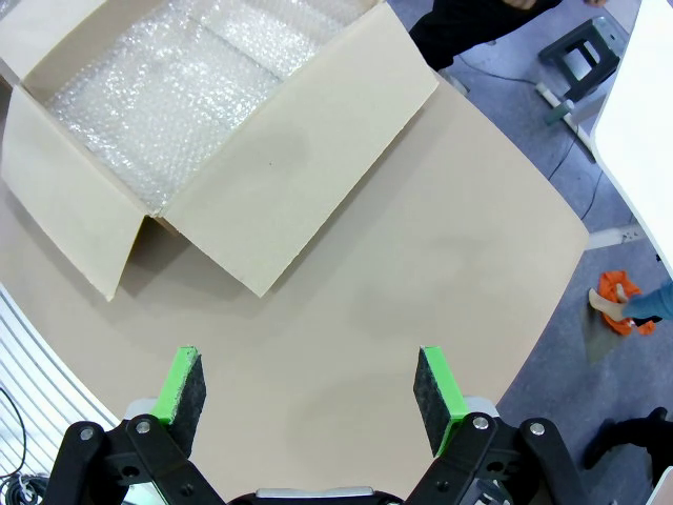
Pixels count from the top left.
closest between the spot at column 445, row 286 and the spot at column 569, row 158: the spot at column 445, row 286
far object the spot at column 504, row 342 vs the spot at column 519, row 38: the spot at column 519, row 38
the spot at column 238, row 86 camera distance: 42 centimetres
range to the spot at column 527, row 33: 171 centimetres
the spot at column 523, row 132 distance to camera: 159 centimetres
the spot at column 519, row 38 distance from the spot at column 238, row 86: 199 centimetres
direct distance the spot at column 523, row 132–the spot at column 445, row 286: 152 centimetres
